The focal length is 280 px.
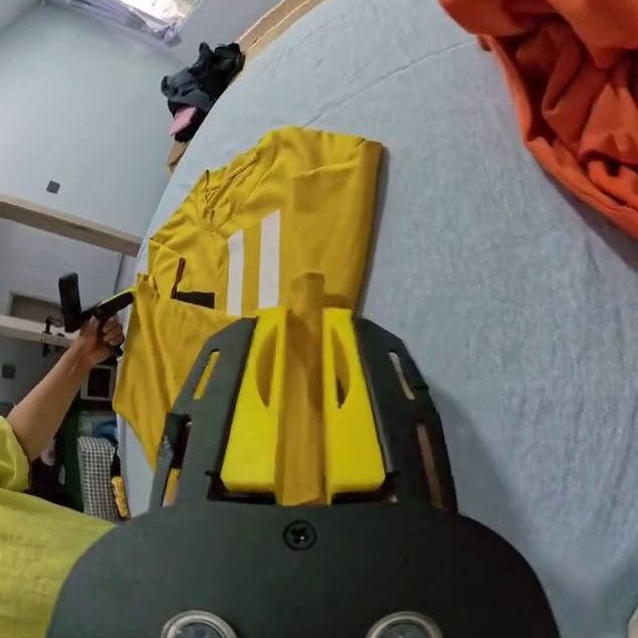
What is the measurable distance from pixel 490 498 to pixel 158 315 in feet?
1.99

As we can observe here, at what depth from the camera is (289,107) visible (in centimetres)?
40.1

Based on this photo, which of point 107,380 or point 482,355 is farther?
point 107,380

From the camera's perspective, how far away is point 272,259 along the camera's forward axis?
336 mm

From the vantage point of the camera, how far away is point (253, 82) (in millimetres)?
546

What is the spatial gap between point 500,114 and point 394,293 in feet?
0.66

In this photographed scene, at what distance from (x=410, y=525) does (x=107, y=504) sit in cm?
224.1

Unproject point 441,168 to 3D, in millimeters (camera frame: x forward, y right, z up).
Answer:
(217, 111, 135)

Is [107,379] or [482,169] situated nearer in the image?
[482,169]

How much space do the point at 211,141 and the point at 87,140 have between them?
3.17 metres

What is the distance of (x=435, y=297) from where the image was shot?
0.21 m

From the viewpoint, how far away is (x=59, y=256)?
240.9 centimetres

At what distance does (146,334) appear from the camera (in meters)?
0.52

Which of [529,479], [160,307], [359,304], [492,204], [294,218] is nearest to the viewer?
[529,479]

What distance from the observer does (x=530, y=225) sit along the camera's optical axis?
165 millimetres

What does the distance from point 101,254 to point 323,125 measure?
372.4cm

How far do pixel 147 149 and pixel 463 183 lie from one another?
3.76 metres

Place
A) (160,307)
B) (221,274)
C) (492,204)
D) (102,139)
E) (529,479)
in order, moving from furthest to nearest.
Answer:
(102,139)
(160,307)
(221,274)
(492,204)
(529,479)

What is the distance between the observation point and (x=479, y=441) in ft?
0.54

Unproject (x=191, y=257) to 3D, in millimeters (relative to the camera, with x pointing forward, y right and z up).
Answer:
(492, -243, 118)

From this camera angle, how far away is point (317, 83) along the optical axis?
36.5 centimetres

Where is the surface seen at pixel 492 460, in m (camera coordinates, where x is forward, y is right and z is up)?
(0.155, 0.119, -0.095)

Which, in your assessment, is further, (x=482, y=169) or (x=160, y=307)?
(x=160, y=307)
